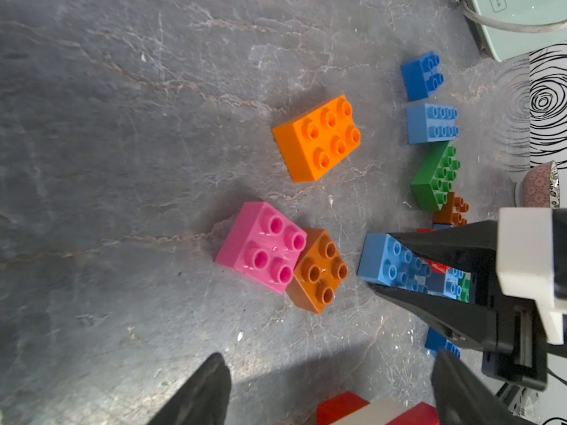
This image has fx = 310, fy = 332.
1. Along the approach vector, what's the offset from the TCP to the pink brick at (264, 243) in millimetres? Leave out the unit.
54
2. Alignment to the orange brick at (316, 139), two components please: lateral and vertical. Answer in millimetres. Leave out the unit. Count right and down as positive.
(-7, -37)
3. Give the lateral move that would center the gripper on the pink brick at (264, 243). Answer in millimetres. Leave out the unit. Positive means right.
-30
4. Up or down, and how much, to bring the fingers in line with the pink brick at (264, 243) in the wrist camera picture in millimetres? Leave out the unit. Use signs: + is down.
-3
